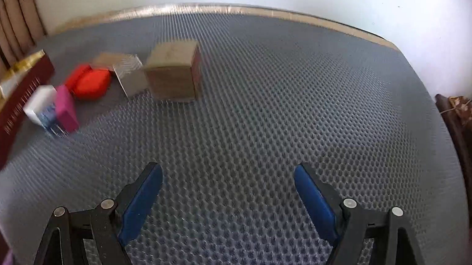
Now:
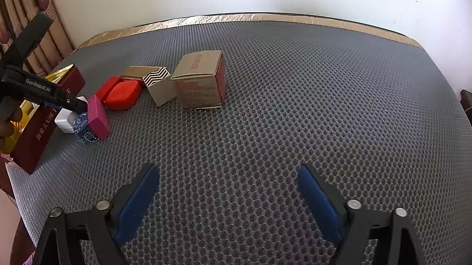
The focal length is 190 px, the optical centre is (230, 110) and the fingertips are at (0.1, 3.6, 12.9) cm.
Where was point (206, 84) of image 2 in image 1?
[180, 75]
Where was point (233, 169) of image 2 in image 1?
[208, 166]
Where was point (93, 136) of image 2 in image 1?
[60, 129]
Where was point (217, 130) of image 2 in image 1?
[190, 125]
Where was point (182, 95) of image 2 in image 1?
[154, 87]
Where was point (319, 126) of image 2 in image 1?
[296, 124]
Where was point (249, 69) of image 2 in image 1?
[224, 62]
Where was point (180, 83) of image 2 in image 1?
[152, 74]
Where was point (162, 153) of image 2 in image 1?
[133, 149]
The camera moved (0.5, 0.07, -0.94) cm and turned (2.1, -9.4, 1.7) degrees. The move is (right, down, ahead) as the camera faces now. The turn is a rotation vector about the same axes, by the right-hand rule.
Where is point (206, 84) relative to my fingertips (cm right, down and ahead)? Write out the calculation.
Match in image 1: (180, 75)
Lens distortion: small
Corrected for the turn = (180, 75) rotated by (-2.1, 9.4, -1.7) degrees = (212, 84)
Parallax in x = 212 - 206 = 6 px, too small to triangulate
Depth ≈ 18.3 cm
Right of the camera = (x - centre x) * depth / focal length = (206 - 230) * 18.3 / 190 = -2.3 cm
Down from the camera = (y - centre y) * depth / focal length = (84 - 110) * 18.3 / 190 = -2.5 cm
Offset = (right, down, depth) - fingertips = (-2.3, -2.5, 18.3) - (0.1, 3.6, 12.9) = (-2.4, -6.1, 5.4) cm
Would closing now pinch that exact spot? no
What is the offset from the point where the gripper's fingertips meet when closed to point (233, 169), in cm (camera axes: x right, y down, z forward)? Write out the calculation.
Match in image 1: (208, 166)
Lens distortion: small
Corrected for the turn = (208, 166) rotated by (-2.1, 9.4, -1.7) degrees = (241, 174)
Parallax in x = 241 - 233 = 8 px, too small to triangulate
Depth ≈ 16.0 cm
Right of the camera ≈ 0.3 cm
Down from the camera ≈ 5.2 cm
Offset = (right, down, depth) - fingertips = (0.3, 5.2, 16.0) - (0.1, 3.6, 12.9) = (0.2, 1.6, 3.1) cm
Would closing now pinch that exact spot? no
